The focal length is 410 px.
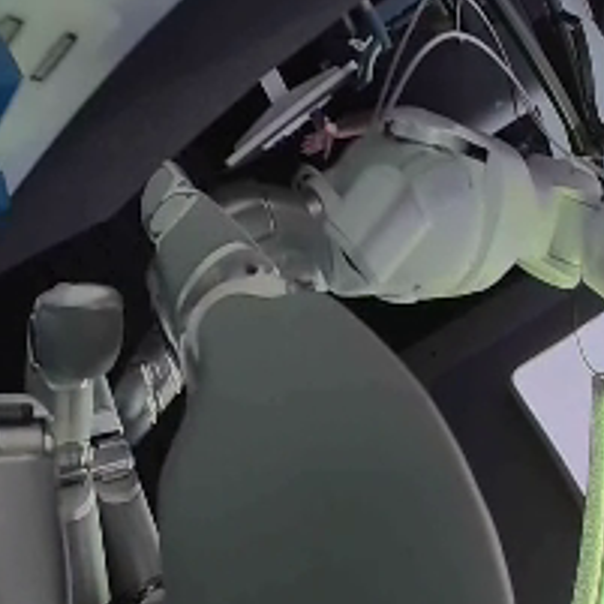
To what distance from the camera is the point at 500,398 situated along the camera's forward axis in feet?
7.706

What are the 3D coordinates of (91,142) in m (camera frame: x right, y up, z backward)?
(-0.161, 0.107, -0.285)

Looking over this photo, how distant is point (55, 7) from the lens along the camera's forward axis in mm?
116

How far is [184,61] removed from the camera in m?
0.297

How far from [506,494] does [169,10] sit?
7.147 ft

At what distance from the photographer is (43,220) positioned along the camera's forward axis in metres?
0.356

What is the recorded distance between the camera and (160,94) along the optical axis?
320 millimetres

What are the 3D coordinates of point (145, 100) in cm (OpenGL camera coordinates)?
(-12.0, 13.7, -30.4)

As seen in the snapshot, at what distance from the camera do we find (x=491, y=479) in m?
1.971

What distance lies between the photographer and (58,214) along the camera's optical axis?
0.386 meters

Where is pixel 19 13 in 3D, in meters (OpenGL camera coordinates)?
(-0.087, 0.083, -0.102)

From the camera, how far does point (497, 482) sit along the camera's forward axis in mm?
1940

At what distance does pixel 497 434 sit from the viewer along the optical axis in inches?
85.51
